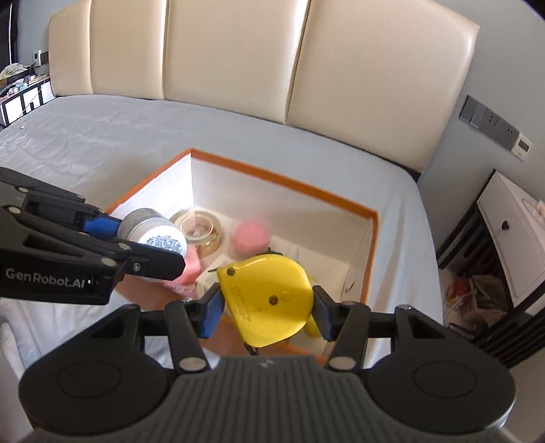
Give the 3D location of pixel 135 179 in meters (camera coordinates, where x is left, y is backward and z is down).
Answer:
(0.280, -0.479, -0.109)

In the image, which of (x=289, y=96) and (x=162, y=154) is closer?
(x=162, y=154)

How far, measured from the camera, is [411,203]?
21.88 inches

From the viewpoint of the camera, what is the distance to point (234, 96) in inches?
28.55

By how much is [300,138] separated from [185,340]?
0.699 meters

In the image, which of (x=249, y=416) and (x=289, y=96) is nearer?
(x=249, y=416)

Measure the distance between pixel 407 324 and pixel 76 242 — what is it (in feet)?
0.416

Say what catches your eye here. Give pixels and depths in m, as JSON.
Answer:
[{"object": "bed", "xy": [102, 136], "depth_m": 0.598}, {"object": "orange-edged box", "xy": [373, 218], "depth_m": 0.324}, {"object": "yellow tape measure", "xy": [268, 300], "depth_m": 0.124}]

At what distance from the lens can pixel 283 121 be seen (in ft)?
2.424

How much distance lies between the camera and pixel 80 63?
740mm

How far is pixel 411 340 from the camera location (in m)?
0.061

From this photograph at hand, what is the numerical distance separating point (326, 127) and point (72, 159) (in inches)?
28.70

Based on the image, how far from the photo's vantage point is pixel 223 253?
37.8 cm

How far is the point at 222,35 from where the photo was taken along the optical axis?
59.2 centimetres

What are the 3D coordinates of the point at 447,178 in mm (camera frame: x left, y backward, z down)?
(-626, -723, -185)

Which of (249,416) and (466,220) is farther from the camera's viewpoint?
(466,220)

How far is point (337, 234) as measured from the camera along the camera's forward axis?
36.8 cm

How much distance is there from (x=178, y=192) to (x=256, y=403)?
0.360 metres
